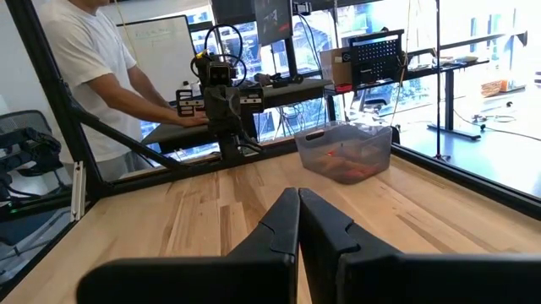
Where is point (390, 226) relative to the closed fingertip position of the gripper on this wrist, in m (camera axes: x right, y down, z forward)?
(0.153, 0.087, 0.283)

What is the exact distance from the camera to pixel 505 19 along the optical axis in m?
3.421

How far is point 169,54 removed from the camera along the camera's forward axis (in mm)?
3051

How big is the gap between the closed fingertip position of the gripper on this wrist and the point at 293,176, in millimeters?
521

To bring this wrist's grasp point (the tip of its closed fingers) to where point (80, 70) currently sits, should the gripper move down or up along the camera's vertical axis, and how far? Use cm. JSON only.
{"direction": "up", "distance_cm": 25.7}

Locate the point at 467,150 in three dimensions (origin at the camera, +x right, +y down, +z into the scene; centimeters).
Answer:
(186.2, -2.1, 264.1)

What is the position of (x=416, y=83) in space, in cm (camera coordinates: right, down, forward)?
(176.4, -87.7, 343.1)

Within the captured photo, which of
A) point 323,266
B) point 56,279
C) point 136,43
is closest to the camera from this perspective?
point 323,266

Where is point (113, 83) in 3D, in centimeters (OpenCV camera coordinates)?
(-49.3, -21.2, 82.9)

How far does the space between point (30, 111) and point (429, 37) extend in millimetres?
4537

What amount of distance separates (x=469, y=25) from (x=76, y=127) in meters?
4.278

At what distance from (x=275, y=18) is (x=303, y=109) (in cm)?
216.4

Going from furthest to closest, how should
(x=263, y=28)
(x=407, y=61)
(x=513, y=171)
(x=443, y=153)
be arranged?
(x=443, y=153), (x=407, y=61), (x=513, y=171), (x=263, y=28)

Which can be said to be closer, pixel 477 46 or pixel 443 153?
pixel 443 153

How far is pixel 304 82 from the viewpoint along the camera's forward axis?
118.3 centimetres

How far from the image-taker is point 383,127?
0.565 meters

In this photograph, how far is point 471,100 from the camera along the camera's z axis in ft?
11.472

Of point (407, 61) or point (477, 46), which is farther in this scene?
point (477, 46)

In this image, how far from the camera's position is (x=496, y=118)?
124.93 inches

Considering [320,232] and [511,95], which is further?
[511,95]

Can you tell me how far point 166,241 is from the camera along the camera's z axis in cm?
46.4

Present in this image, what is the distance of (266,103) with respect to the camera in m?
1.071

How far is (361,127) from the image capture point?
0.645 metres

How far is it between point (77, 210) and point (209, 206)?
0.322 m

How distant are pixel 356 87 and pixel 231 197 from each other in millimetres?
2130

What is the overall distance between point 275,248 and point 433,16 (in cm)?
364.5

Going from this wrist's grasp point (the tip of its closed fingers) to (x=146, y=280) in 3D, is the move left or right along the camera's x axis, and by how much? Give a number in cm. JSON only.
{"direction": "left", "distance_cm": 2.8}
